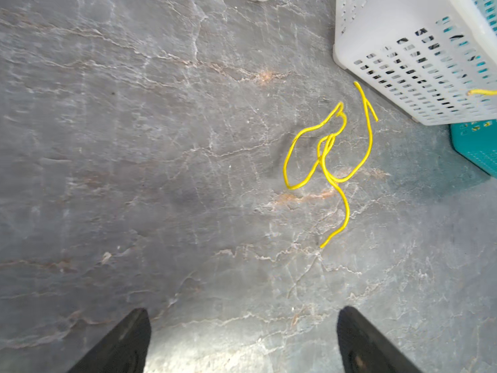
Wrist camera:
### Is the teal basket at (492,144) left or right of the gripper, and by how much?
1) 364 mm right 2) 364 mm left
1

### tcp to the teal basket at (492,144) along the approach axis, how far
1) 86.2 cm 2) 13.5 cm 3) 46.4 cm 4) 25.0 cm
4

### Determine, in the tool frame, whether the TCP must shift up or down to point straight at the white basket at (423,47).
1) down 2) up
2

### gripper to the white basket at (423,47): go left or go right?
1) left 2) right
2

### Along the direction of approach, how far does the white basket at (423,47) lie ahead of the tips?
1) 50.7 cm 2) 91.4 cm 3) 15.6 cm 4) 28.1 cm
3

